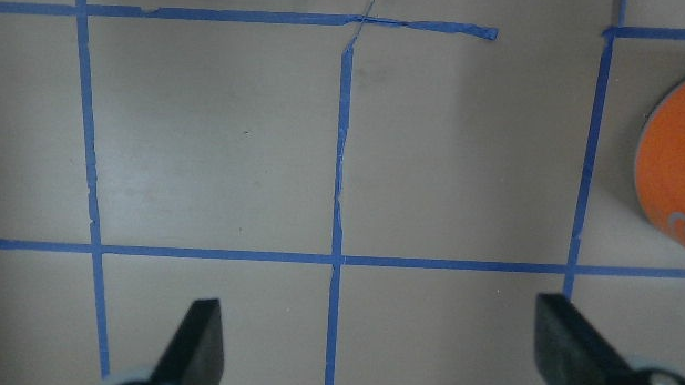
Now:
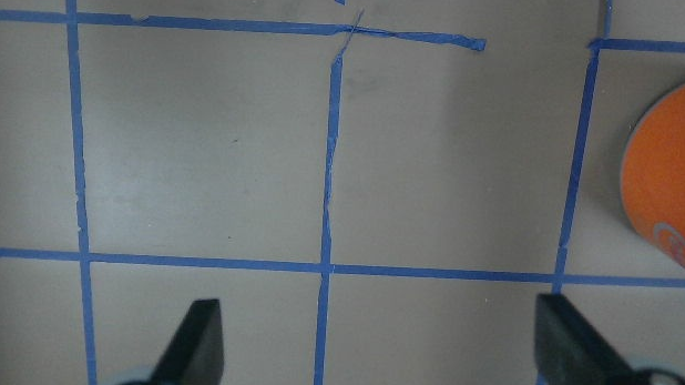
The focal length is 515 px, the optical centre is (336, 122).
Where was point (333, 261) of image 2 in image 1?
[344, 252]
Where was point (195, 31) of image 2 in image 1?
[205, 22]
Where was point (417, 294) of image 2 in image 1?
[428, 285]
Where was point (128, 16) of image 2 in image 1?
[137, 8]
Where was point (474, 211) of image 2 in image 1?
[487, 202]
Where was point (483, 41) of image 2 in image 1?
[496, 30]
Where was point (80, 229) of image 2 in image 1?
[92, 221]
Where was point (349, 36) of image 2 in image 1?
[360, 26]
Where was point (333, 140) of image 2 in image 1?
[343, 131]
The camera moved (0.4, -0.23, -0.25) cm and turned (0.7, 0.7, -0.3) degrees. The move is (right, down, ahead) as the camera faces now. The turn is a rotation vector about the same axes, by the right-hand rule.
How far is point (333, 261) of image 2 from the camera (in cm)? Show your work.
Match in image 1: (344, 252)
Lens distortion: small
Without the rotation = (344, 252) rotated by (-0.7, -0.7, 0.3) degrees = (337, 259)
Shift in x = 337 - 333 = 4 px, too small to triangulate
Estimated depth: about 50.5 cm
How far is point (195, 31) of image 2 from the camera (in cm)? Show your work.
Match in image 1: (205, 22)
Lens distortion: small
Without the rotation = (205, 22) rotated by (-0.7, -0.7, 0.3) degrees = (199, 28)
Shift in x = 199 - 195 = 4 px, too small to triangulate
Estimated depth: about 46.8 cm
